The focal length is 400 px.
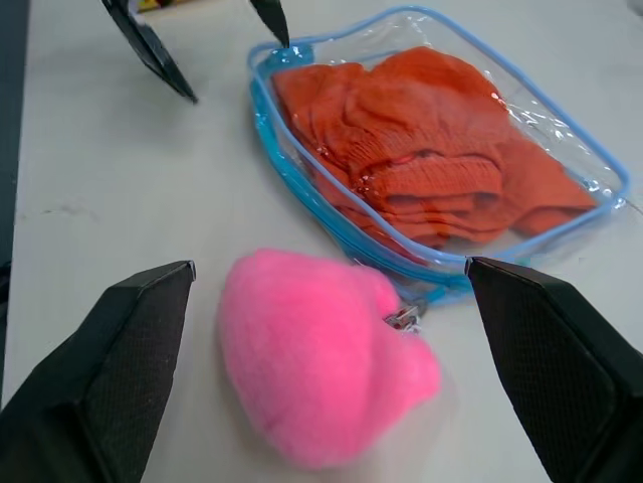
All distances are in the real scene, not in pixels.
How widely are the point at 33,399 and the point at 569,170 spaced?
37.4cm

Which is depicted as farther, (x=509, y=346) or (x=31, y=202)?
(x=31, y=202)

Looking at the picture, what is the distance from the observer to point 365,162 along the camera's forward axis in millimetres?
236

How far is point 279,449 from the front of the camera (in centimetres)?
13.6

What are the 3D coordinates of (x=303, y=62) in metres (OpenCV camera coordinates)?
(-0.009, -0.137, 0.305)

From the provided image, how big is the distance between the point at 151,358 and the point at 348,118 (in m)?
0.217

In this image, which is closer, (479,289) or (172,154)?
(479,289)

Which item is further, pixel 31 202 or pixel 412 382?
pixel 31 202

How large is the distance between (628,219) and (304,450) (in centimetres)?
30.3

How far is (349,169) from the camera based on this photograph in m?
0.239

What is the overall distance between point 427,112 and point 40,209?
254 mm

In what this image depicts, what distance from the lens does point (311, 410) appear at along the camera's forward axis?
0.131 meters

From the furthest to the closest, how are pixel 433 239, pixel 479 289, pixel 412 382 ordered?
pixel 433 239, pixel 412 382, pixel 479 289

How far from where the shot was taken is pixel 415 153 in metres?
0.241

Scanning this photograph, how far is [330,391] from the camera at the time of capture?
0.132 meters

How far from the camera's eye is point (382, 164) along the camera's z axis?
0.778ft

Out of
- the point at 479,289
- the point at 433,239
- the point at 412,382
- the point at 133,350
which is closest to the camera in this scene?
the point at 133,350

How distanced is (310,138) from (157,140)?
11.4 centimetres

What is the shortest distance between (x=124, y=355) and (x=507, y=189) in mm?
252

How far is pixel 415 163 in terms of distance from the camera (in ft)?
0.778

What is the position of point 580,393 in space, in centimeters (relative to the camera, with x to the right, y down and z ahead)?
(4.1, 2.4, 6.1)

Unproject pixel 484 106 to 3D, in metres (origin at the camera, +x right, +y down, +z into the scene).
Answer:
(0.121, -0.097, 0.283)

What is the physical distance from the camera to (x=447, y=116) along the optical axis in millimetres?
267
